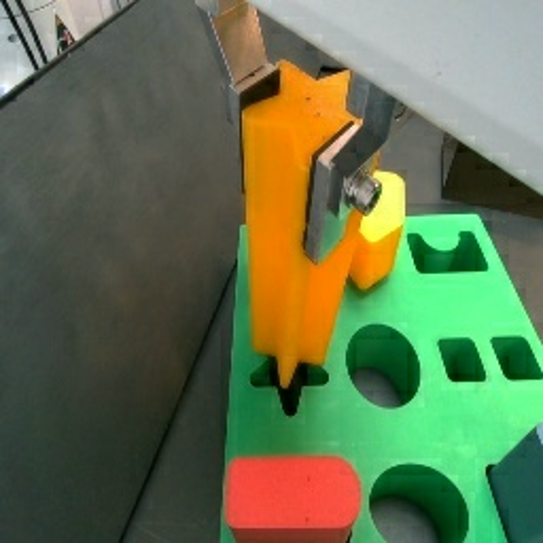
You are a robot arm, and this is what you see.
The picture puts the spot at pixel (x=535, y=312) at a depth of 12.3 inches.
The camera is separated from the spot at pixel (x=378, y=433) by 8.5 inches.
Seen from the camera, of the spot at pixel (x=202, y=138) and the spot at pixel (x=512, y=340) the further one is the spot at pixel (x=202, y=138).
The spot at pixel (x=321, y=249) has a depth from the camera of 5.3 inches.
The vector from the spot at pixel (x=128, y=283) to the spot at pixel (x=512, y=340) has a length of 11.9 inches.
